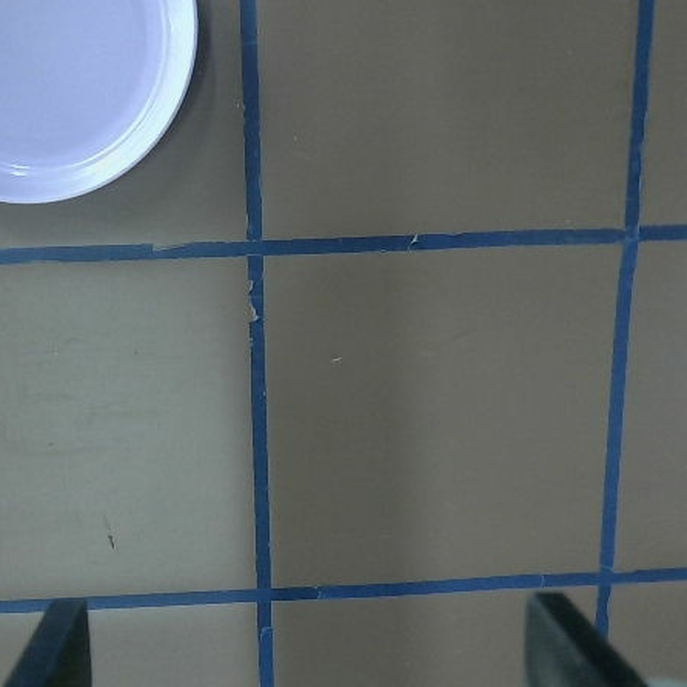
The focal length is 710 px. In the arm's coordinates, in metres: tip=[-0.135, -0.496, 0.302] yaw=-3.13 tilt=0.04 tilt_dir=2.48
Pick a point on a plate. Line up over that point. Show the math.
Plate: pixel (25, 93)
Where the gripper would land: (253, 377)
Gap right in the picture: about -0.135 m
Gap up in the picture: about 0.179 m
Picture right, in the arm's axes = (cos(yaw), sin(yaw)) = (cos(-3.13), sin(-3.13)) = (-1.000, -0.012)
Picture up, in the arm's axes = (-sin(yaw), cos(yaw)) = (0.012, -1.000)
Move = gap right * picture right + gap up * picture up = -0.135 * (-1.000, -0.012) + 0.179 * (0.012, -1.000) = (0.137, -0.177) m
Target = tip + move = (-0.135, -0.496) + (0.137, -0.177) = (0.002, -0.673) m
Distance to move = sqrt(0.137^2 + (-0.177)^2) = 0.224 m
Lined up to begin with (within 0.02 m)? 0.224 >= 0.02, so no
